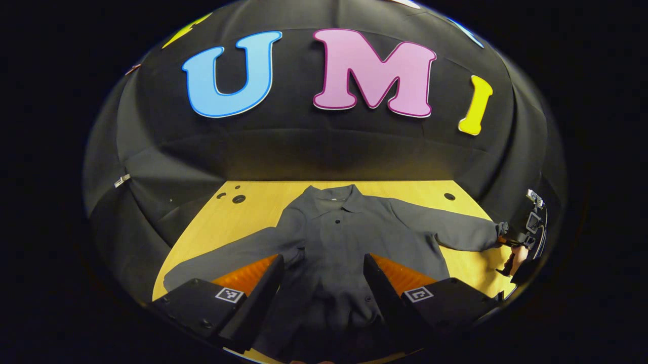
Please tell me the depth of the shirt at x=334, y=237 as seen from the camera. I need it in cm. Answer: 38.9 centimetres.
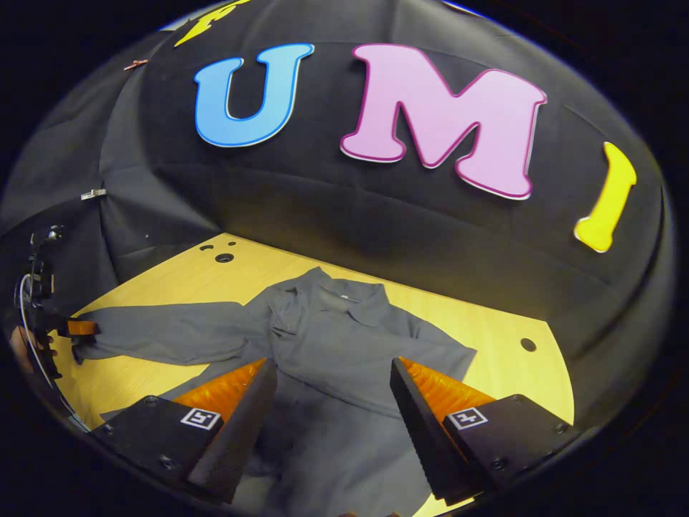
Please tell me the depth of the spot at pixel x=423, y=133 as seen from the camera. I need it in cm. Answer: 32.7 centimetres.
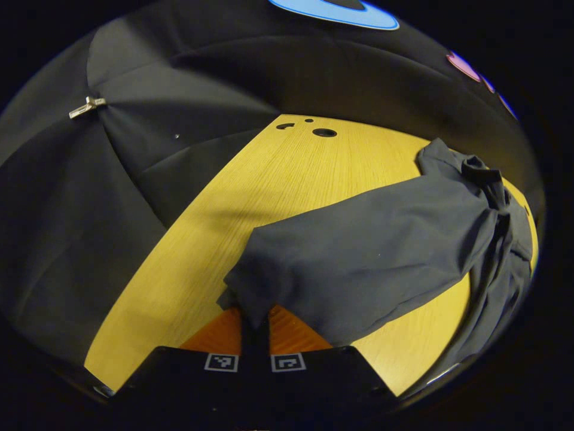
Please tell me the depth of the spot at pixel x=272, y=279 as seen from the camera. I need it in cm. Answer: 14.9 centimetres.
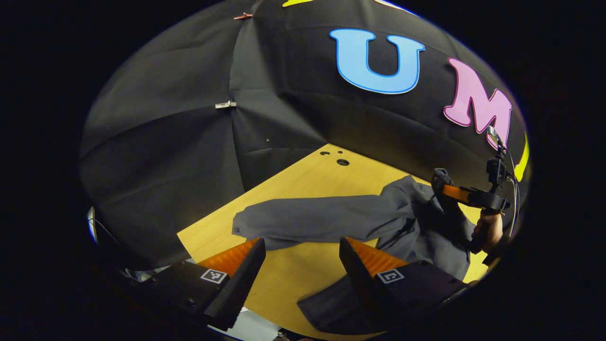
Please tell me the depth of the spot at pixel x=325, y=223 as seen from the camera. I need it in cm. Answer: 33.5 centimetres.
